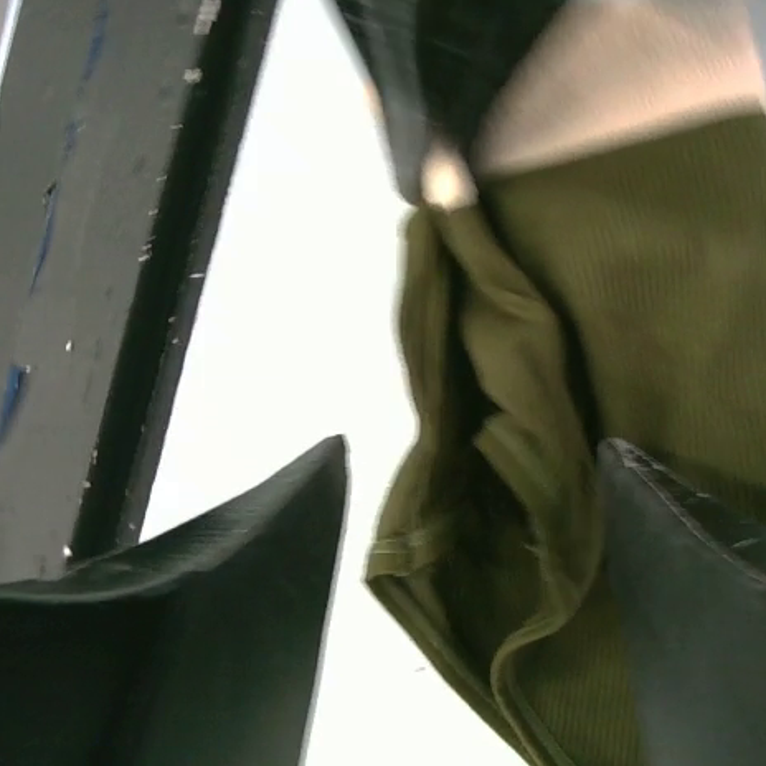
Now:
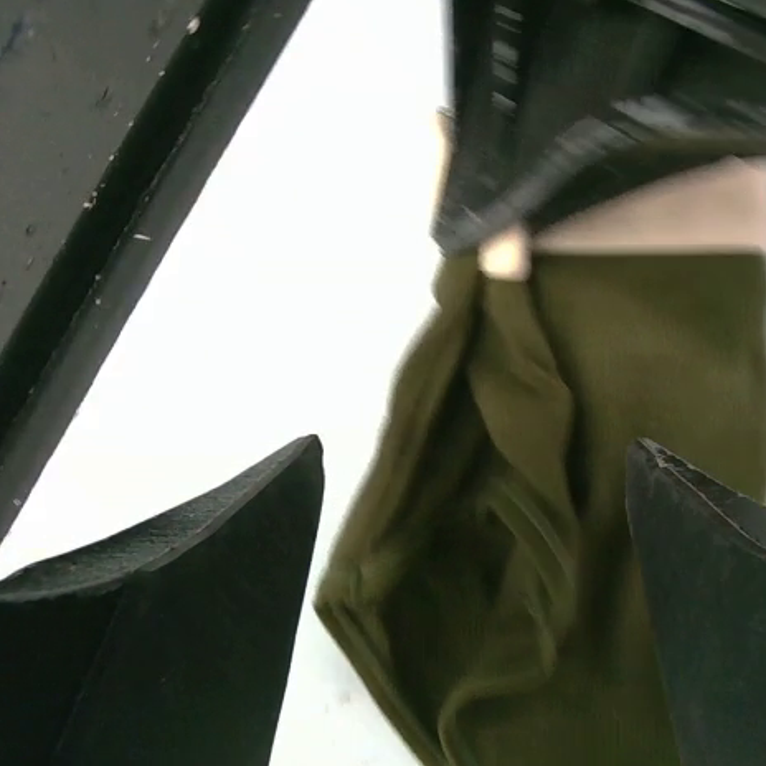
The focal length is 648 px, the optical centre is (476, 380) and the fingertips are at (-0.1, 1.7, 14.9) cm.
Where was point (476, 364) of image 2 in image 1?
[467, 308]
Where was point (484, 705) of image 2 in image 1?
[538, 659]
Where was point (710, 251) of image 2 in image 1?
[689, 122]
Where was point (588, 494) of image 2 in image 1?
[599, 417]
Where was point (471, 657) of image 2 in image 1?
[524, 614]
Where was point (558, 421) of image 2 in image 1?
[538, 346]
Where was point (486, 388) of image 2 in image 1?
[474, 329]
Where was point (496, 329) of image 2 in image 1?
[464, 264]
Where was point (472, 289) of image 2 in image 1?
[431, 230]
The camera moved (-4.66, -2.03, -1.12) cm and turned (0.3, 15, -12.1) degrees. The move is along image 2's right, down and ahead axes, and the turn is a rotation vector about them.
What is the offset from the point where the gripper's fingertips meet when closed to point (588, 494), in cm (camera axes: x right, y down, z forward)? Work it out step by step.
In image 1: (599, 417)
Lens distortion: small
With the camera's turn undone = (599, 417) rotated by (-0.3, -15, 12.1) degrees = (418, 427)
Parallax in x = 418 - 588 = -170 px
Pixels from centre = 418 - 476 = -58 px
Depth = (focal length × move right - pixels from centre × move ahead) / parallax = (648 × (-4.66) - (-58) × (-1.12)) / (-170) = (-3019.68 - 64.96) / (-170) = -3084.64 / (-170) = 18.1 cm
Right of the camera = (x - centre x) × depth / focal length = (588 - 476) × 18.1 / 648 = 3.1 cm
Down from the camera = (y - centre y) × depth / focal length = (494 - 380) × 18.1 / 648 = 3.2 cm
From the fingertips = (right, down, depth) - fingertips = (3.1, 3.2, 18.1) - (-0.1, 1.7, 14.9) = (3.2, 1.5, 3.2) cm
Would the fingertips close on that exact spot? no
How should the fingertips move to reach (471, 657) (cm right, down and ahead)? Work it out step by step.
In image 1: (524, 614)
Lens distortion: small
With the camera's turn undone = (524, 614) rotated by (-0.3, -15, 12.1) degrees = (301, 611)
Parallax in x = 301 - 471 = -170 px
Pixels from centre = 301 - 476 = -175 px
Depth = (focal length × move right - pixels from centre × move ahead) / parallax = (648 × (-4.66) - (-175) × (-1.12)) / (-170) = (-3019.68 - 196) / (-170) = -3215.68 / (-170) = 18.9 cm
Right of the camera = (x - centre x) × depth / focal length = (471 - 476) × 18.9 / 648 = -0.1 cm
Down from the camera = (y - centre y) × depth / focal length = (657 - 380) × 18.9 / 648 = 8.1 cm
From the fingertips = (right, down, depth) - fingertips = (-0.1, 8.1, 18.9) - (-0.1, 1.7, 14.9) = (0.0, 6.4, 4.0) cm
Would the fingertips close on that exact spot? no
